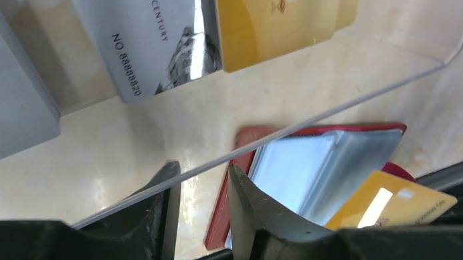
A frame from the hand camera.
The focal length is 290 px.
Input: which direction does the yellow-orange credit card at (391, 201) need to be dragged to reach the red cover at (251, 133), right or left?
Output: left
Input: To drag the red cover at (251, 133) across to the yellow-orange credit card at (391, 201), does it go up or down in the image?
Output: down
